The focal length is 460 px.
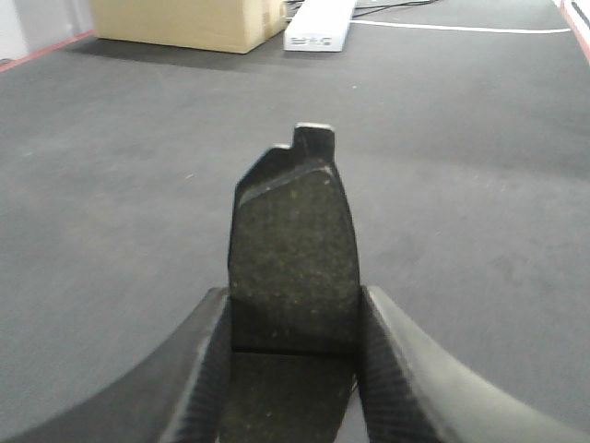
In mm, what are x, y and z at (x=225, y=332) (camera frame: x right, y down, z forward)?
(-16, 30, 108)

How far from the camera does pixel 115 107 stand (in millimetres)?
865

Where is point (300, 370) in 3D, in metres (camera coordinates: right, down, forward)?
(0.002, 0.042, 0.116)

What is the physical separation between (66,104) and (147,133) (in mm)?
233

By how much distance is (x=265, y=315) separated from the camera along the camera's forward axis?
0.375 feet

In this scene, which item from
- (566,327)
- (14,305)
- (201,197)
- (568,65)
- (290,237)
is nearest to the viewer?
(290,237)

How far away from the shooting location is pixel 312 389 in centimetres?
11.7

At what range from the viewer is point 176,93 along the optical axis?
91.8 centimetres

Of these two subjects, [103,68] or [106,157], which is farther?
[103,68]

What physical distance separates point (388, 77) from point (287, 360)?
92.7 centimetres

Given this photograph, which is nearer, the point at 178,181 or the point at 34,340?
the point at 34,340

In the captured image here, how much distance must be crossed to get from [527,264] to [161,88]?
2.486ft

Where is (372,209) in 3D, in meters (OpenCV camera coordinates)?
(0.101, 0.003, 0.576)

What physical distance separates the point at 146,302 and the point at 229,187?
209 mm

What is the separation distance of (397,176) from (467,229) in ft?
0.44

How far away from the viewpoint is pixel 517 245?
0.51 metres

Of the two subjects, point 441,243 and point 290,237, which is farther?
point 441,243

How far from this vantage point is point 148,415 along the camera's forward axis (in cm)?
6.8

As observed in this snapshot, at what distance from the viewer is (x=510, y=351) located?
15.74 inches

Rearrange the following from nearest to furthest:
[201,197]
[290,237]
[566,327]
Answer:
[290,237] < [566,327] < [201,197]

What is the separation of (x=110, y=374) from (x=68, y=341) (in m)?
0.06

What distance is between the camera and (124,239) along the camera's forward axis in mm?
542

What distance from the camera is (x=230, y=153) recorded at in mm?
704
